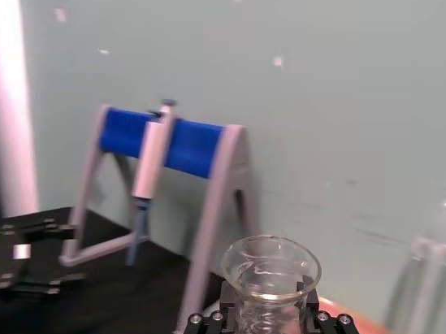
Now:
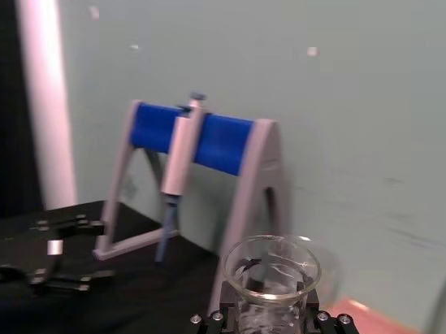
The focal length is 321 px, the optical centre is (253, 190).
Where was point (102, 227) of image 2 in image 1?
[72, 231]
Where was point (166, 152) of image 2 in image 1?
[137, 156]
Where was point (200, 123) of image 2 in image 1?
[171, 128]
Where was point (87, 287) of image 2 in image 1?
[57, 290]
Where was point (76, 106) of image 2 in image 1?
[39, 109]
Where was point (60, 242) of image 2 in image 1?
[28, 246]
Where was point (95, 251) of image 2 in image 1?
[61, 257]
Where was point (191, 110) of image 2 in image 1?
[162, 115]
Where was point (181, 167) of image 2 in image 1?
[152, 171]
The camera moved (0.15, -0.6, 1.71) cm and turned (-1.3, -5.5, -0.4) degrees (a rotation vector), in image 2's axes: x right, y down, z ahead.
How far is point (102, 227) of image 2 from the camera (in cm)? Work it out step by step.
Same point in image 1: (72, 231)
Lens distortion: small
Without the rotation = (72, 231) rotated by (1.3, 5.5, 0.4) degrees = (111, 221)
Shift in x = 111 - 102 = 9 px, too small to triangulate
Estimated depth ≈ 39.7 cm
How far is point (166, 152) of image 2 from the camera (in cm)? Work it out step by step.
Same point in image 1: (137, 156)
Lens distortion: small
Without the rotation = (137, 156) rotated by (1.3, 5.5, 0.4) degrees = (171, 149)
Shift in x = 171 - 166 = 5 px, too small to triangulate
Estimated depth ≈ 47.6 cm
